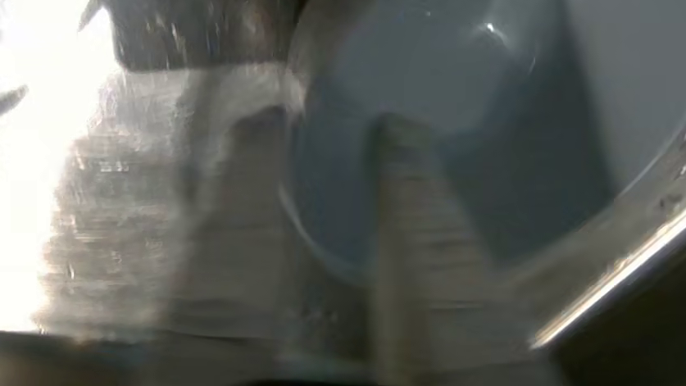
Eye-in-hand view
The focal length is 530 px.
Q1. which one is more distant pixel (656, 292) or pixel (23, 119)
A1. Pixel (656, 292)

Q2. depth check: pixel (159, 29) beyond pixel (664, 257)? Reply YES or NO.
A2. NO

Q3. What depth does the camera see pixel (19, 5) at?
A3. Approximately 13.2 centimeters

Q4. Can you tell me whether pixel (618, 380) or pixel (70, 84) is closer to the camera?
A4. Pixel (70, 84)

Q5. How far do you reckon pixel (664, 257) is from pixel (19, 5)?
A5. Approximately 29.6 centimeters

